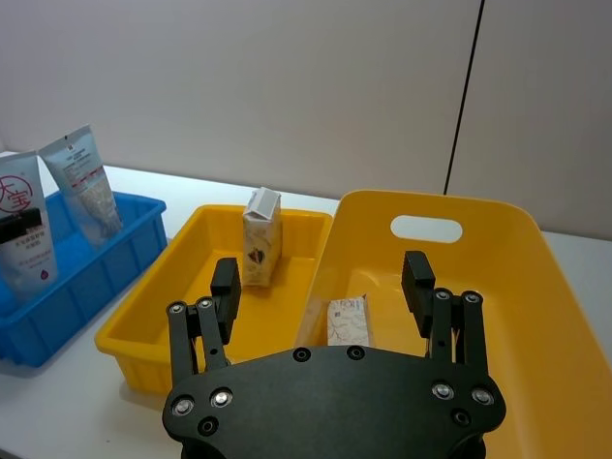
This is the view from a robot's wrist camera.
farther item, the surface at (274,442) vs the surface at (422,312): The surface at (422,312)
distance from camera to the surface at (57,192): 22 inches
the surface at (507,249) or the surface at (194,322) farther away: The surface at (507,249)
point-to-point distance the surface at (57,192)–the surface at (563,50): 28 inches
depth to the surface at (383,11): 20 inches
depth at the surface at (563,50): 18 inches
